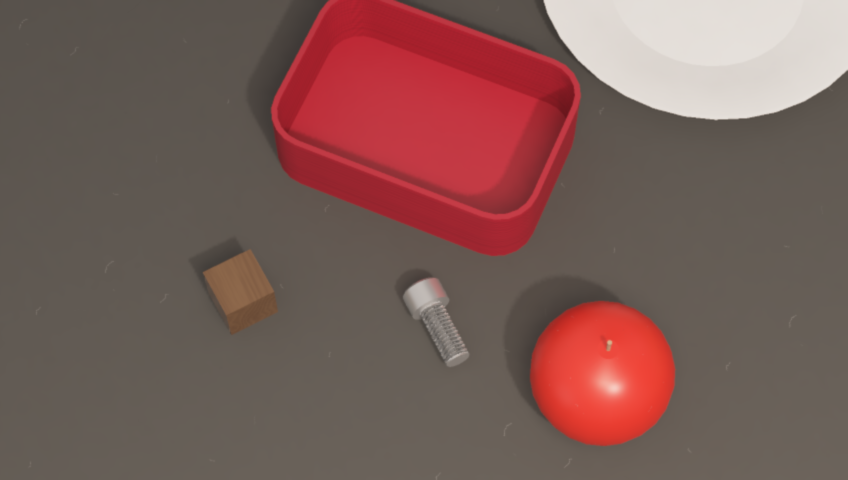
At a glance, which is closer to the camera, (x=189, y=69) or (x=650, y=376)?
(x=650, y=376)

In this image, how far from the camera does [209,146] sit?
1.179 metres

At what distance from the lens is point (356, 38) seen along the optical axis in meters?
1.209

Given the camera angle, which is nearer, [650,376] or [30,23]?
[650,376]

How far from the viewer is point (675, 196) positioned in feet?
3.817

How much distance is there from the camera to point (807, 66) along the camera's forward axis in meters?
1.187

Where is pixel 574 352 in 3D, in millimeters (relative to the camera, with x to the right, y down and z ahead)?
(85, 64, 1039)

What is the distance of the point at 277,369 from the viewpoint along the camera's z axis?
1.115m

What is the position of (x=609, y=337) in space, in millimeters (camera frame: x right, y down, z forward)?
(105, 55, 1040)

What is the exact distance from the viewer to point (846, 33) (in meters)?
1.194

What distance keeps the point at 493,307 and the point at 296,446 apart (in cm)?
14.9

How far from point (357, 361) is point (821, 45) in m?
0.368

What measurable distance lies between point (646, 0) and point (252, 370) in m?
0.362

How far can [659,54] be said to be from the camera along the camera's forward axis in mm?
1202

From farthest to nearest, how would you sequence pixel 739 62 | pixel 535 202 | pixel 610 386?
pixel 739 62 → pixel 535 202 → pixel 610 386

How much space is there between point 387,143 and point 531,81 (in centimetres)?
10.0

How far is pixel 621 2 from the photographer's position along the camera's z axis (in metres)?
1.219
